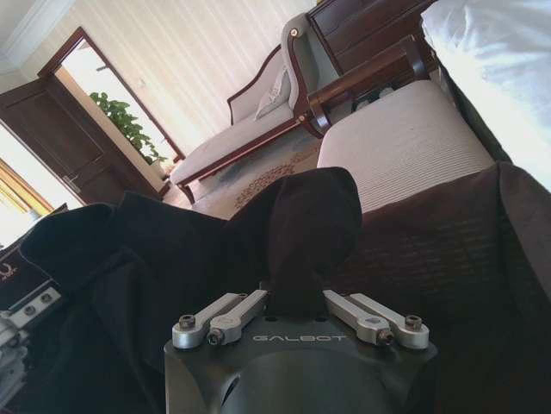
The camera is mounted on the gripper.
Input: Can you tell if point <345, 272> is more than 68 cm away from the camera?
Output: No
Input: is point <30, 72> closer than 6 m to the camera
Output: Yes
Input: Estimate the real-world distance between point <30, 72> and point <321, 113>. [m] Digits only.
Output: 4.103
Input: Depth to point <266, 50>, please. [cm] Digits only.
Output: 328.7
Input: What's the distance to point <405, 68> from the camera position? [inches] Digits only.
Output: 94.5
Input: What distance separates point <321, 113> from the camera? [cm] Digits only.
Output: 150.1
